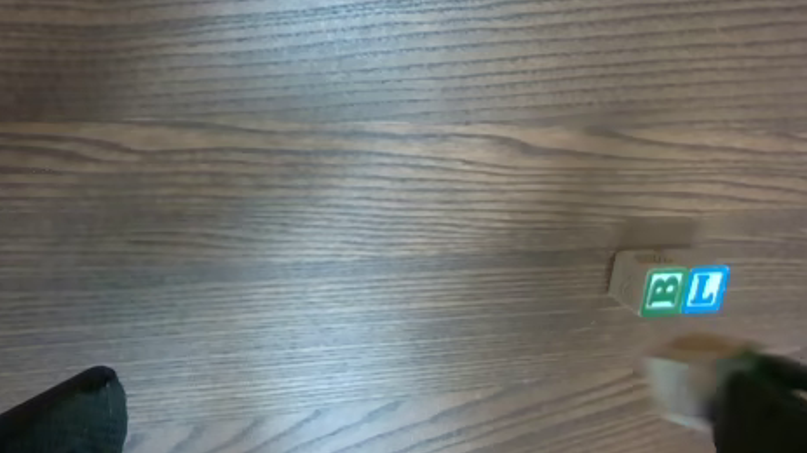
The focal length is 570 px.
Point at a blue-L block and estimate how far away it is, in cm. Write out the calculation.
Pixel: (710, 277)
Edges: (703, 312), (708, 267)
Apparent size = √((708 - 703)² + (312 - 267)²) = 45 px
Actual size ≈ 2.8 cm
Depth = focal length · actual size / apparent size = 570 · 2.8 / 45 = 35.5 cm
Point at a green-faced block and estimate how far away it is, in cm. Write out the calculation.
Pixel: (666, 277)
Edges: (660, 314), (669, 268)
Apparent size = √((669 - 660)² + (314 - 268)²) = 47 px
Actual size ≈ 2.8 cm
Depth = focal length · actual size / apparent size = 570 · 2.8 / 47 = 34.0 cm
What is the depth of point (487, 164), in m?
0.31
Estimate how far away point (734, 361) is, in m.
0.23
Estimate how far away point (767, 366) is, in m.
0.22
